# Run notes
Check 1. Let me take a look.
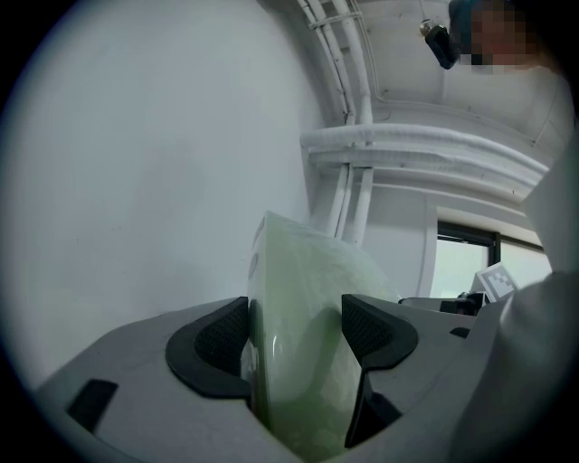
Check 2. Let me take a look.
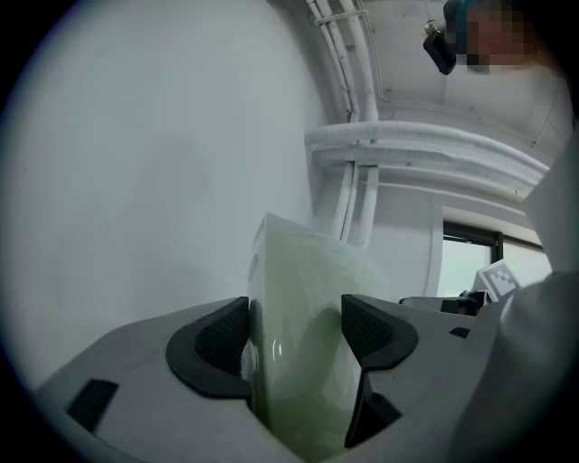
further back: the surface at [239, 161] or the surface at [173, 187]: surface at [239, 161]
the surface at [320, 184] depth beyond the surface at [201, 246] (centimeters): 83.2
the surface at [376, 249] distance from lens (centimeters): 95.3
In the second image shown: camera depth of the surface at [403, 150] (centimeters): 70.1
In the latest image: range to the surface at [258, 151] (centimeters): 58.6
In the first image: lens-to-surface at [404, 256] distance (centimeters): 85.7
